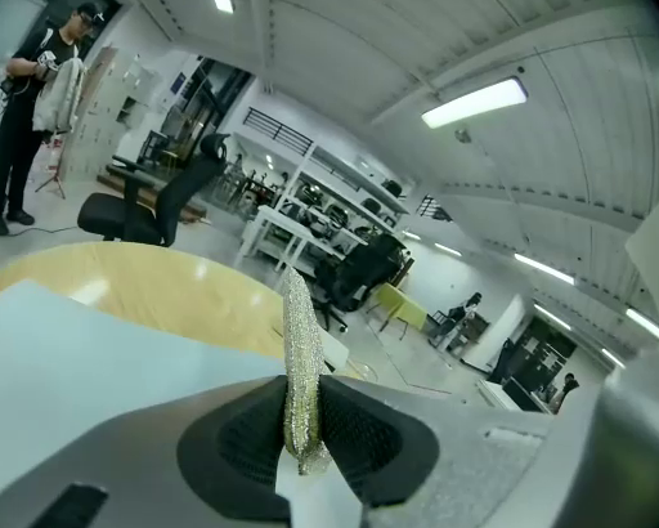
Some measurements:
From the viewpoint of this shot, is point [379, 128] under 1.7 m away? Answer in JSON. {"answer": false}
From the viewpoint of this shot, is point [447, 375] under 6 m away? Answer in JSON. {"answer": true}
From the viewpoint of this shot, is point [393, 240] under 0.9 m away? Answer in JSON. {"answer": false}
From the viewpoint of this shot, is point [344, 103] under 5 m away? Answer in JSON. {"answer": true}
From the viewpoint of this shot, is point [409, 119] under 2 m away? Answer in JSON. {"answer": false}
